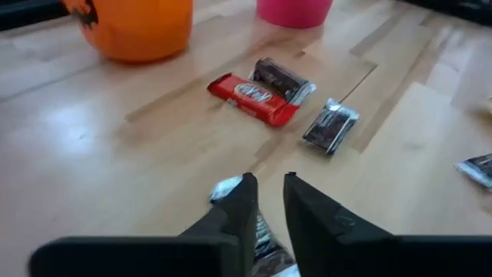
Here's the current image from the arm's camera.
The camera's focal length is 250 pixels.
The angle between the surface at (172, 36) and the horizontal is 77°.
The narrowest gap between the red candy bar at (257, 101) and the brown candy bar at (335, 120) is 2 cm.
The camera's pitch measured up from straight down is 43°.
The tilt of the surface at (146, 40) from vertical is 12°.
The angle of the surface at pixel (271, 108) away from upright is 87°.
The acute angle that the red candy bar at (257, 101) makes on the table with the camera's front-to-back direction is 59°.
